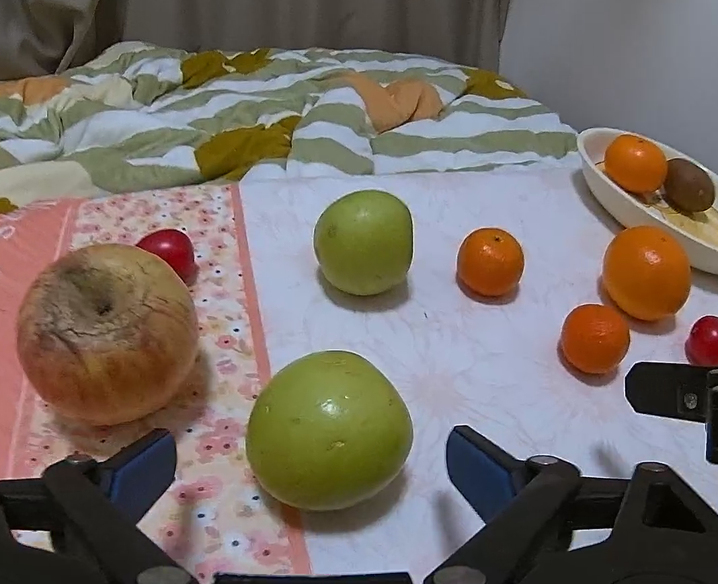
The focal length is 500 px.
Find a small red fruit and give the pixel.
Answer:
[169,253]

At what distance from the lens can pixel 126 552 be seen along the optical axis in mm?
63

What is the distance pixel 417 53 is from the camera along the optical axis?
1.497 meters

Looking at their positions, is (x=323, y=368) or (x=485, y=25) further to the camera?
(x=485, y=25)

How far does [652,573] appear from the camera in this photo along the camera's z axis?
2.17 inches

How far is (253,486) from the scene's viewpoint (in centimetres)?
17.5

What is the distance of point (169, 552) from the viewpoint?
0.150 m

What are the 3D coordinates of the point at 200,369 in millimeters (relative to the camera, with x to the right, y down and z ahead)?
(-70, 34, 213)

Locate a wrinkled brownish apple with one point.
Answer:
(107, 334)

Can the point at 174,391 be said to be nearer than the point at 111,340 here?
No

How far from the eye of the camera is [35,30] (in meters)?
0.975

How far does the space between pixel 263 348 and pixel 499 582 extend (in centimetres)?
18.0

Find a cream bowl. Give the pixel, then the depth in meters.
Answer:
(715, 255), 0.290 meters

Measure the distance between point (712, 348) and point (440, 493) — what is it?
189 millimetres

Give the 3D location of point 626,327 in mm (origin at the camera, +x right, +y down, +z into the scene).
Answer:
(134, 16, 225)

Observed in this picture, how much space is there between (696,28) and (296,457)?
1.091m

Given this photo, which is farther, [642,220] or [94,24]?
[94,24]

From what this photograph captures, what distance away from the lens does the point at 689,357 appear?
251mm

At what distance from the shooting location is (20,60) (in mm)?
987

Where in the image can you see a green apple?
(329, 430)

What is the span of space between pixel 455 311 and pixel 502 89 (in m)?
1.043

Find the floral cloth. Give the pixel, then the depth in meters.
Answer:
(482, 384), 0.225 meters
